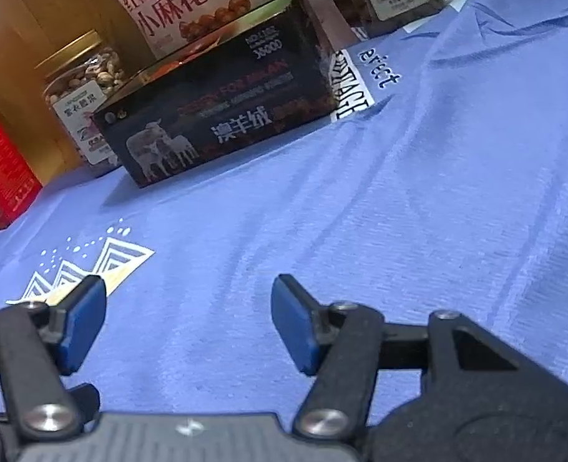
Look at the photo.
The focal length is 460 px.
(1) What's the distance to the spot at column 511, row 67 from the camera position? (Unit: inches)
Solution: Roughly 10.3 inches
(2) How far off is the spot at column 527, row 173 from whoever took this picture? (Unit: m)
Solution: Roughly 0.194 metres
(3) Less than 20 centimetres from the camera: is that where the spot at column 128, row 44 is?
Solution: No
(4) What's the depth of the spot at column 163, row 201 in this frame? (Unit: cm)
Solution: Roughly 35.2 centimetres
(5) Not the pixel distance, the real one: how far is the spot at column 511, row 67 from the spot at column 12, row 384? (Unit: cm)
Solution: Roughly 30.5 centimetres
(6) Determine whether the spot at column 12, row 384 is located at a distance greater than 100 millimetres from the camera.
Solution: No
